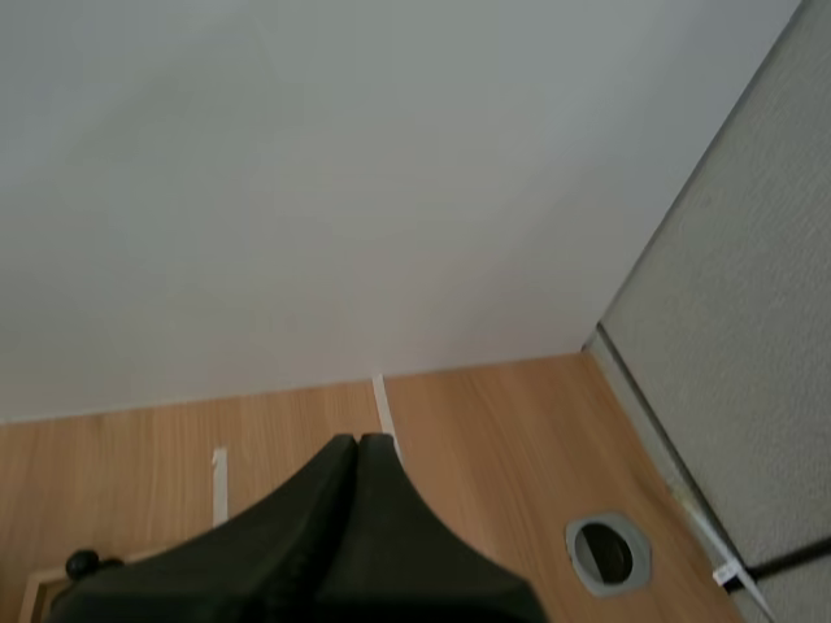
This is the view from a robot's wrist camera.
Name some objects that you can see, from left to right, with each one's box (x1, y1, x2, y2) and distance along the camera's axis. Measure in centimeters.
wooden tray: [18, 548, 166, 623]; 37.2 cm
black round knob: [65, 549, 99, 581]; 36.7 cm
white cable: [212, 448, 229, 527]; 47.7 cm
white cable: [373, 374, 404, 465]; 55.6 cm
gray cable grommet: [566, 513, 651, 597]; 46.4 cm

